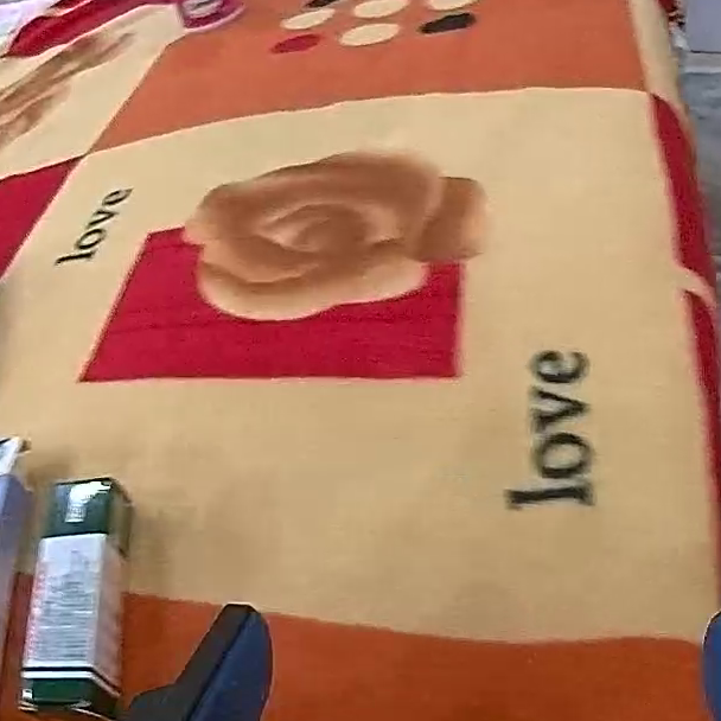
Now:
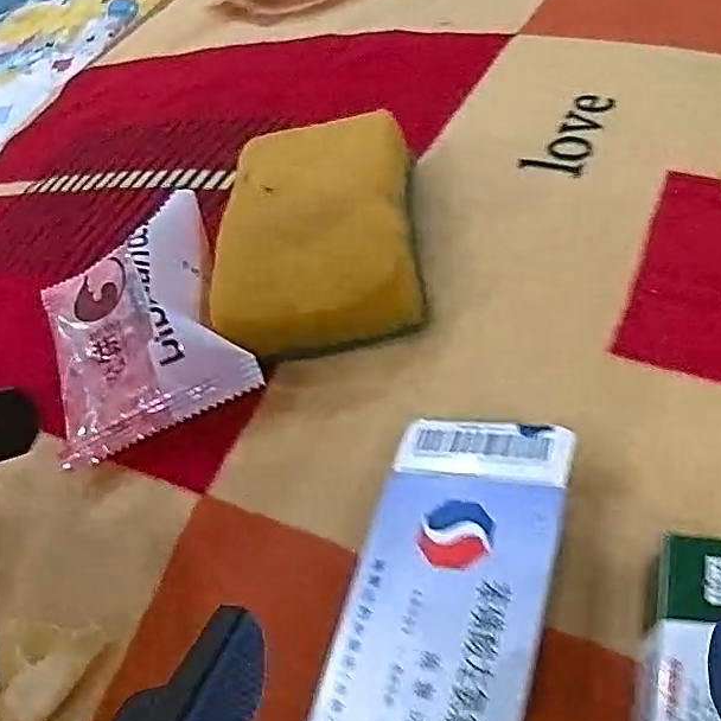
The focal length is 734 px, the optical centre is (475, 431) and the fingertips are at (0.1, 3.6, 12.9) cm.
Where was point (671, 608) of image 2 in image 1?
[48, 531]
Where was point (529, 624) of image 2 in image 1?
out of view
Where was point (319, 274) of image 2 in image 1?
out of view
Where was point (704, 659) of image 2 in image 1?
[66, 560]
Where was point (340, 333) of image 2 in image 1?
out of view
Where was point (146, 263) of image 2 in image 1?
out of view
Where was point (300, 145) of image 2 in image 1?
out of view
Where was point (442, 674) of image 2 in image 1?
out of view
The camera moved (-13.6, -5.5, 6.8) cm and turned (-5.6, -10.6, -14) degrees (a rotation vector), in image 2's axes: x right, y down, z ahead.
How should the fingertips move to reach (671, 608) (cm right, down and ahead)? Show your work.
In image 1: (48, 531)
Lens distortion: too large to triangulate
Depth ≈ 14.9 cm
Right of the camera ≈ 4.2 cm
Down from the camera ≈ 3.8 cm
From the fingertips = (right, down, depth) - fingertips = (4.2, 3.8, 14.9) - (0.1, 3.6, 12.9) = (4.1, 0.2, 2.0) cm
Would closing now pinch that exact spot? no
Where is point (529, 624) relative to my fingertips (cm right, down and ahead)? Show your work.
In image 1: out of view, so can't triangulate
Depth ≈ 15.4 cm
Right of the camera = (x - centre x) * depth / focal length = (529 - 475) * 15.4 / 734 = 1.1 cm
Down from the camera = (y - centre y) * depth / focal length = (624 - 431) * 15.4 / 734 = 4.0 cm
From the fingertips = (right, down, depth) - fingertips = (1.1, 4.0, 15.4) - (0.1, 3.6, 12.9) = (1.0, 0.4, 2.5) cm
Would closing now pinch that exact spot? no
